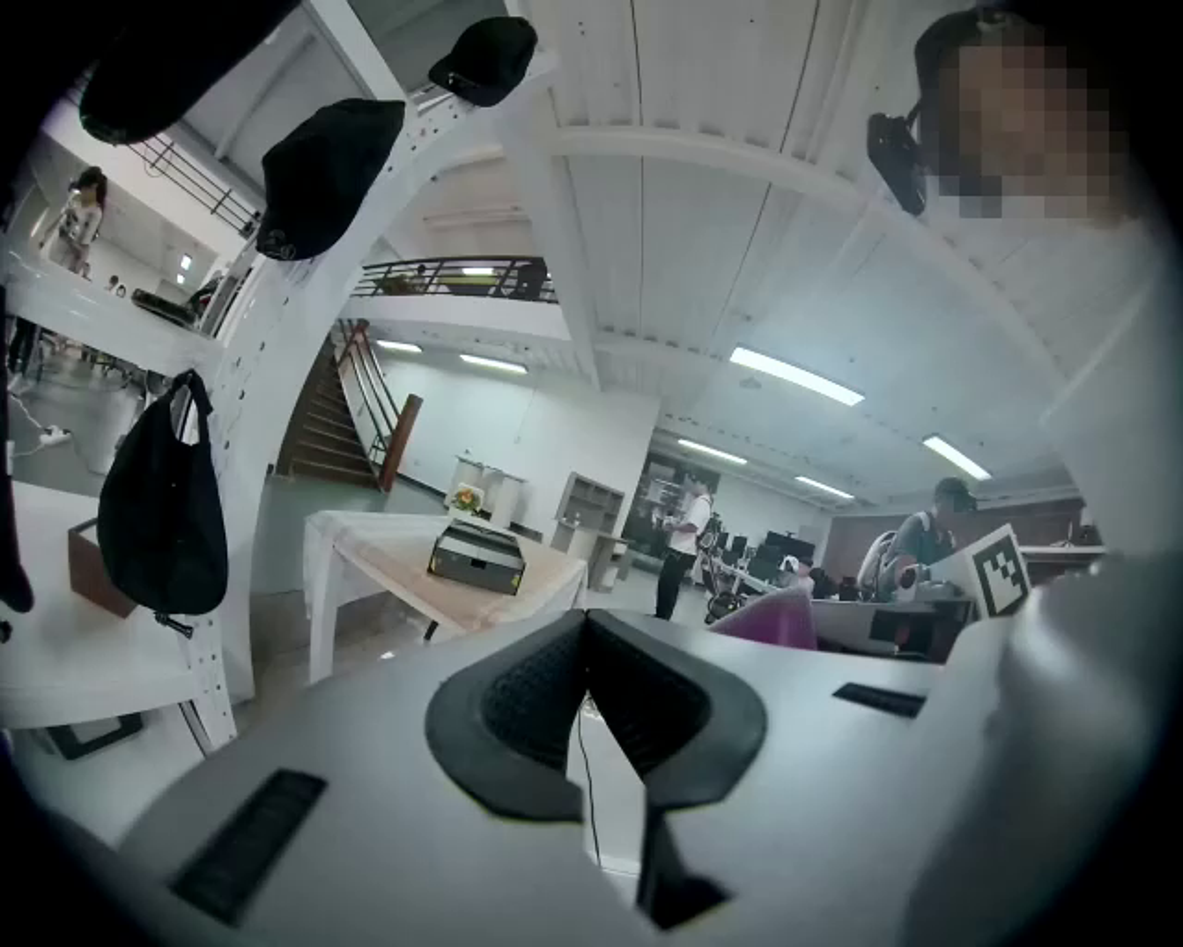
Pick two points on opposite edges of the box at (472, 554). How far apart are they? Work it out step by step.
True size: about 20.0 cm
Endpoints: (435, 544), (524, 569)
Size in the image = sqrt((524 - 435)^2 + (569 - 544)^2) = 92 px
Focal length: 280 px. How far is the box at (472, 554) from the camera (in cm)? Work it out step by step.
Depth = focal length * true size / size in the image = 280 * 20.0 / 92 = 60.9 cm
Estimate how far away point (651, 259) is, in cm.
179.9
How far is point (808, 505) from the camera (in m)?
4.778
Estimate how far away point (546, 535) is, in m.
4.012
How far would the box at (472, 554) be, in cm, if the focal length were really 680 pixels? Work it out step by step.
Depth = focal length * true size / size in the image = 680 * 20.0 / 92 = 147.8 cm
